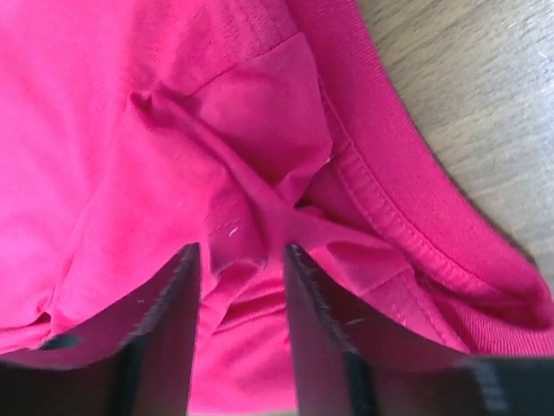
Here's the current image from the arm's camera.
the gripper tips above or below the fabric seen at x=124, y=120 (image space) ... below
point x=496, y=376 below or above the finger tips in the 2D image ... below
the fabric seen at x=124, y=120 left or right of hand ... left
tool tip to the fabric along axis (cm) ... 5
